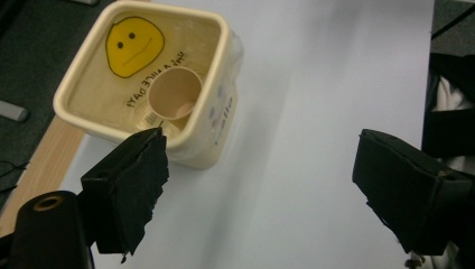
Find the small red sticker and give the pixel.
I can't answer that: there isn't a small red sticker in the photo.
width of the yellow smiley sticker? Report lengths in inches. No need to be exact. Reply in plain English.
I'd put it at 3 inches.
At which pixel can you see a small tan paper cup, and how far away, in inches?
<174, 94>, 14 inches
